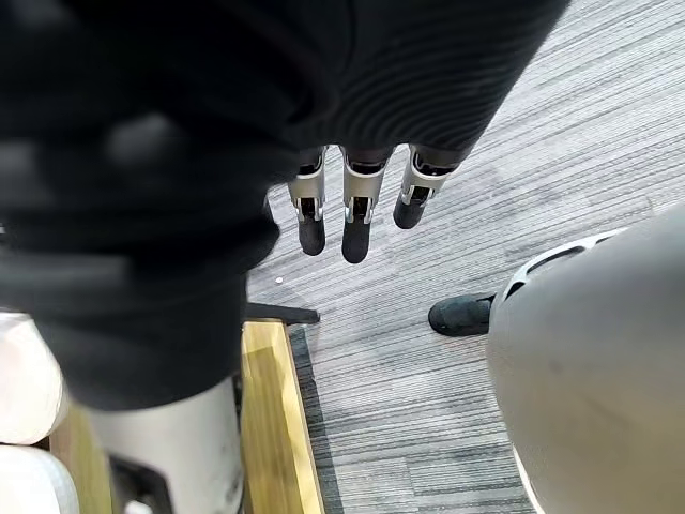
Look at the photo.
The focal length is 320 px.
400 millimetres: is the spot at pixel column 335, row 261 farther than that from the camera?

Yep.

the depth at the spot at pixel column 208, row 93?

38 millimetres.

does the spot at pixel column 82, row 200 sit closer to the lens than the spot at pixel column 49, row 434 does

Yep.

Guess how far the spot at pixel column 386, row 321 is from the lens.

598 millimetres.

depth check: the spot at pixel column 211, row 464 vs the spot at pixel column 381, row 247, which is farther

The spot at pixel column 381, row 247.

